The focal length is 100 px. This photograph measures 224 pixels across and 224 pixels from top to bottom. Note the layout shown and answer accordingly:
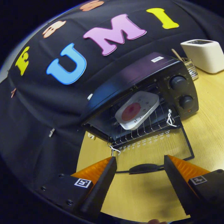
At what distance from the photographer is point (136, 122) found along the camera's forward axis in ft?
0.925

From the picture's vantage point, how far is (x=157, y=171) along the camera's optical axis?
0.666 feet

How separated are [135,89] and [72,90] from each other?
75.9 centimetres

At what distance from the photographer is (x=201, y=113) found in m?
0.212

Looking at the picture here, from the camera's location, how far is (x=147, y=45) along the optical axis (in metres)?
0.545

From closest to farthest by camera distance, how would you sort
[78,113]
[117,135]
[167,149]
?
1. [167,149]
2. [117,135]
3. [78,113]

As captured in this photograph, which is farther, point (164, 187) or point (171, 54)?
point (171, 54)

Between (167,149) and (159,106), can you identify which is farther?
(159,106)

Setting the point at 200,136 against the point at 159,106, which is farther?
the point at 159,106

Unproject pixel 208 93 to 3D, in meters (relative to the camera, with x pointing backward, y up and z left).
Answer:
(-0.226, 0.081, -0.322)

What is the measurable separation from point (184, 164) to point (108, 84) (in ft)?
1.101

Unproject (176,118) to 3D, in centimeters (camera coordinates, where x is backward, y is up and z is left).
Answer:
(-22.4, -1.9, -16.3)

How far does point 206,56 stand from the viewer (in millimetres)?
203

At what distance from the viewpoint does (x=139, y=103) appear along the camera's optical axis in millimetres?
330

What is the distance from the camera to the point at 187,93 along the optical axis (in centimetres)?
18.0

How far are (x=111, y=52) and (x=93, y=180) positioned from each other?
0.773m

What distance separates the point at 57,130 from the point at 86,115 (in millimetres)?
763

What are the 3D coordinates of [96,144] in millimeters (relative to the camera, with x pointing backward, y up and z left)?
(-526, -199, 90)

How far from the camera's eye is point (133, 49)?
0.583 meters

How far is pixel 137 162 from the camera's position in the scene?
0.275 m

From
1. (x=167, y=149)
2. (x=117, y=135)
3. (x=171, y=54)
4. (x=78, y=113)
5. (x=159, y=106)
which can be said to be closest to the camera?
(x=167, y=149)

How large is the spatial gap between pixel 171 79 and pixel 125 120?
20.2 cm

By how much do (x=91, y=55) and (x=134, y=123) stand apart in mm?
666
